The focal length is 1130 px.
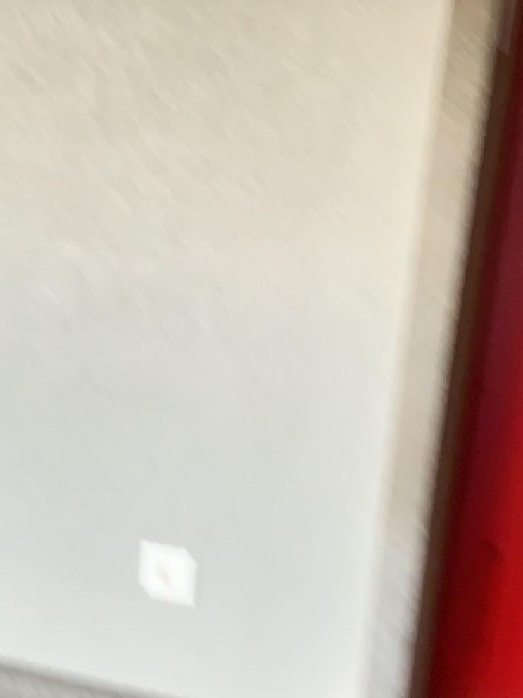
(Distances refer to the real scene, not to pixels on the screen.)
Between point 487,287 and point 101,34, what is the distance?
2.48 ft

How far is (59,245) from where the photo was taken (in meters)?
1.83

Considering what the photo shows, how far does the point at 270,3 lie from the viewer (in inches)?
64.5

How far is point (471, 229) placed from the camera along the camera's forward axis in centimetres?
179

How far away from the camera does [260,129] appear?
1.70 meters

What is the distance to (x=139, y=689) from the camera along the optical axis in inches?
80.9

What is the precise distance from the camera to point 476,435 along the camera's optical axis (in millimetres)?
2024

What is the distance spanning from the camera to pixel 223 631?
1982 mm

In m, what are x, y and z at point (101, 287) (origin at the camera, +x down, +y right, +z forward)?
(-0.10, -0.26, 1.84)

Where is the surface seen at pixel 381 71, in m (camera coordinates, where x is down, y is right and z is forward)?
(-0.40, 0.17, 1.63)

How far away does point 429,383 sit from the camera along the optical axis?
1.73 meters

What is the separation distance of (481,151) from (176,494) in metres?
0.75

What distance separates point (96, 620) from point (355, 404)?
2.12 feet

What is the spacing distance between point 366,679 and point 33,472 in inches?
26.3

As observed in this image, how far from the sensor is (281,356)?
5.91ft

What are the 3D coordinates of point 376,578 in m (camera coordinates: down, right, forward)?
(0.37, 0.19, 1.87)
